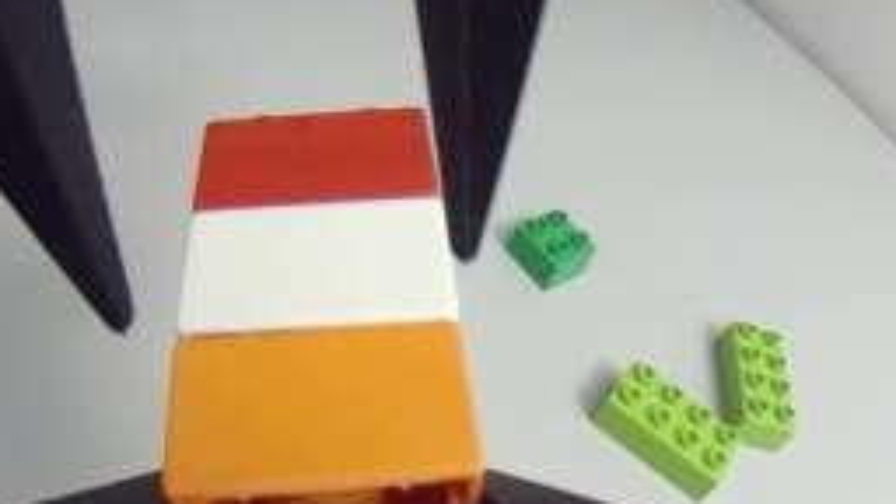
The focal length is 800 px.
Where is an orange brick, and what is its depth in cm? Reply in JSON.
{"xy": [323, 453], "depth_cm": 7.4}
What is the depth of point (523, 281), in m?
0.388
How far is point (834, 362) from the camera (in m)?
0.394
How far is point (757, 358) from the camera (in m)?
0.351
